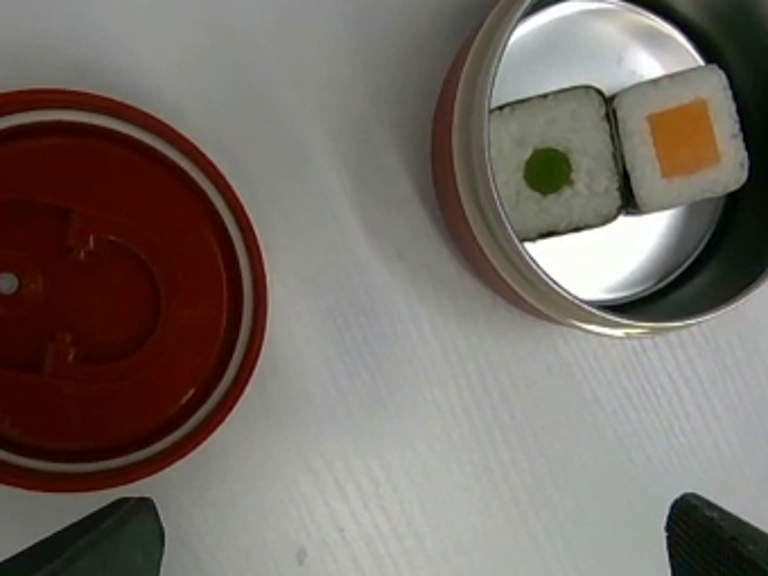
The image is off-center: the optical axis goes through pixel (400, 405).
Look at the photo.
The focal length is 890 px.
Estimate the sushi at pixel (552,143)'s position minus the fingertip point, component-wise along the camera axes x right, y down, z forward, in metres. (0.044, -0.096, 0.110)
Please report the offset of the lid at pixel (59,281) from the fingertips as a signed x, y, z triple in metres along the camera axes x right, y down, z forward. (-0.104, -0.057, 0.116)
